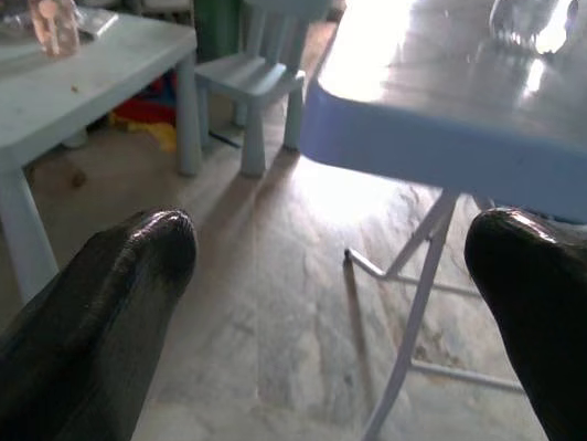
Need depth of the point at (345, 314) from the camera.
107.3 cm or so.

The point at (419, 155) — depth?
23.1 cm from the camera.

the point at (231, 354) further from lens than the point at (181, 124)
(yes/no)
no

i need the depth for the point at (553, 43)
Estimated at 34.9 cm.

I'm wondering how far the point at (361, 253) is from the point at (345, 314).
roughly 22.1 cm

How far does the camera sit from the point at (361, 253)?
Looks like 124.0 cm.

